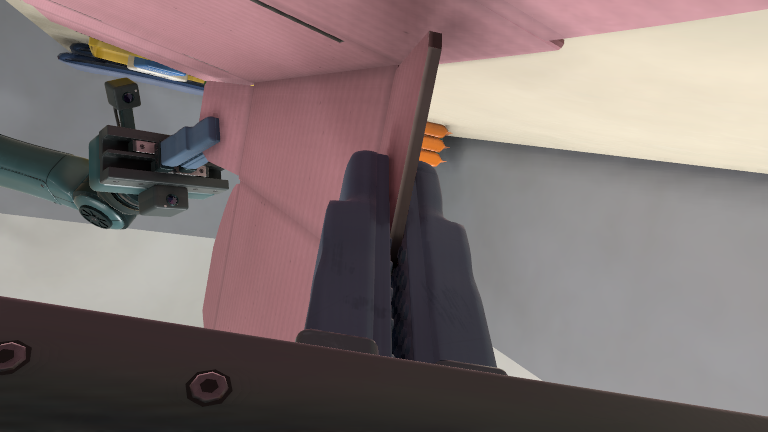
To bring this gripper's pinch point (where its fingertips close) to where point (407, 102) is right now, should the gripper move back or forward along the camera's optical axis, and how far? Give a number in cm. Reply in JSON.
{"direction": "back", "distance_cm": 2.3}

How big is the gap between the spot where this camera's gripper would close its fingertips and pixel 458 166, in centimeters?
87.4

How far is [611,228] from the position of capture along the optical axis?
68.5 cm

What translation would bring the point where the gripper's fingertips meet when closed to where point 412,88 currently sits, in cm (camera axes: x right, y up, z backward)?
(0.6, 2.1, 2.7)

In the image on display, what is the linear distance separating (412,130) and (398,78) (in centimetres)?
5.4

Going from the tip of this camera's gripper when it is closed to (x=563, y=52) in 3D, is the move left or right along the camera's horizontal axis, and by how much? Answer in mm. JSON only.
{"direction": "right", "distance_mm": 77}

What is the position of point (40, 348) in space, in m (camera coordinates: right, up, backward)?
(-0.036, -0.014, -0.057)

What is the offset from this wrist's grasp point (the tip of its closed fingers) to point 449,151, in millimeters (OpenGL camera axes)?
(126, 117, -893)

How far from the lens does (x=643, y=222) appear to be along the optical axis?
645mm

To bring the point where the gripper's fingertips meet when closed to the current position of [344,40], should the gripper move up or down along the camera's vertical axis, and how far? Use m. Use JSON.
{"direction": "up", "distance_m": 0.049}

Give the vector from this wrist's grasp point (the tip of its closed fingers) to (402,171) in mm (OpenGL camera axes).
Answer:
(3, 1, 36)

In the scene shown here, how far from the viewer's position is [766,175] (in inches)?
20.91

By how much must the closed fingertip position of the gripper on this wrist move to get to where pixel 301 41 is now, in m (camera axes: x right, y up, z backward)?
(-0.031, 0.056, -0.047)

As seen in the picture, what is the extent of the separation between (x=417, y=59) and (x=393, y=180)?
29 mm

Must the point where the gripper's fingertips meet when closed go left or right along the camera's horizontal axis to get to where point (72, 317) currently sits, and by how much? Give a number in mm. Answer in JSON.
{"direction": "left", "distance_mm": 36}

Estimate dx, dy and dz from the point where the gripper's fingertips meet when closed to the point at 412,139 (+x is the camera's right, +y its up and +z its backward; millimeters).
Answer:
(5, 8, 38)

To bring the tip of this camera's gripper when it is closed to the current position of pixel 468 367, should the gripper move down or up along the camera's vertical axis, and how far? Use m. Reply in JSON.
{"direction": "down", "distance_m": 0.032}

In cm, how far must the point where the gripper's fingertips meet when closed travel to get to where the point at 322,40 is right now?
6.6

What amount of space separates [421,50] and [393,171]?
2.9 centimetres

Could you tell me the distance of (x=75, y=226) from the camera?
1.068 meters
